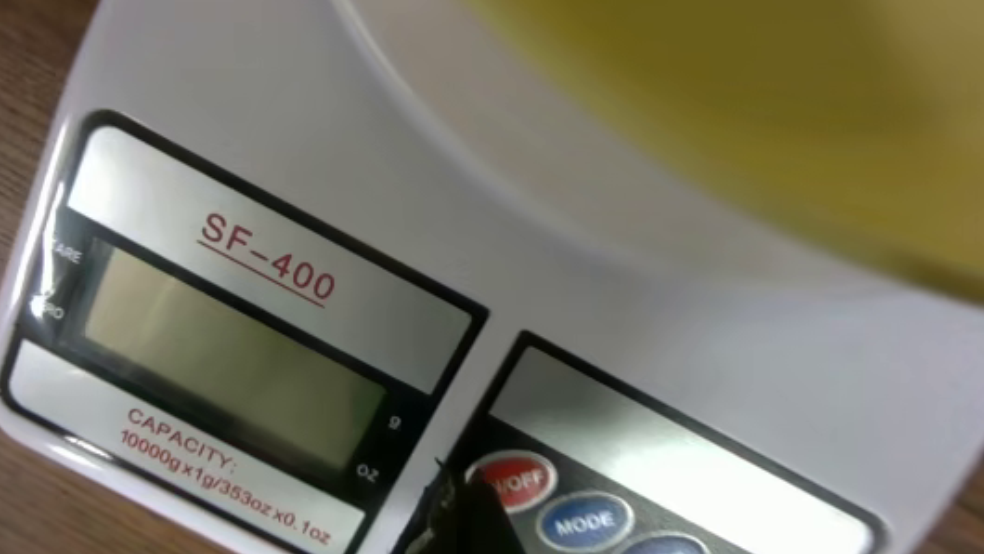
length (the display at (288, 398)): 0.049 m
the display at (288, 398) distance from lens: 0.099 m
